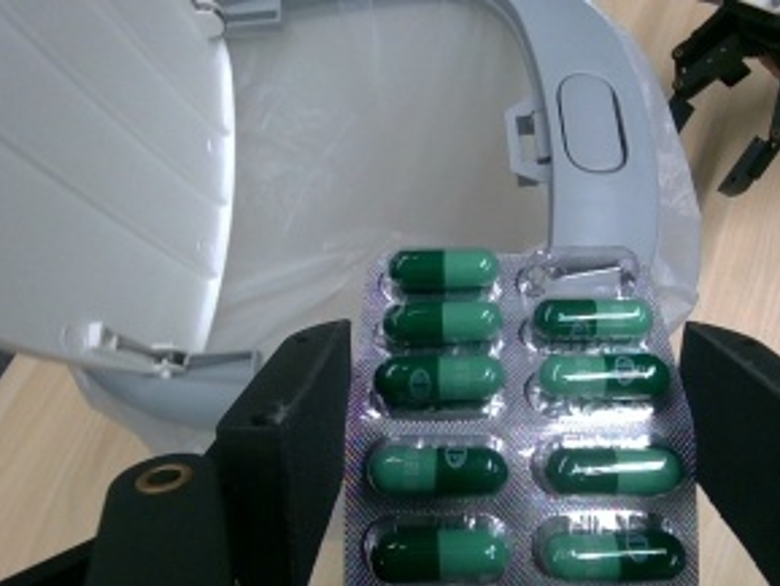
[request] Sorting the oval grey push button at (589, 109) and the green-capsule blister pack by pixel row counted from the top, largest first, which ends up first in the list: the green-capsule blister pack or the oval grey push button at (589, 109)?
[reply] The green-capsule blister pack
[request] Placing cropped thumbnails of the green-capsule blister pack and the white lid side by side in their original left-to-right order, which would be at the left end, the white lid or the green-capsule blister pack?
[reply] The white lid
[request] If the image were cropped to keep only x < width / 2, would the white lid be cut out?
[reply] No
[request] A rope from the camera is just long enough to reach the white lid. Would it reach the green-capsule blister pack too?
[reply] Yes
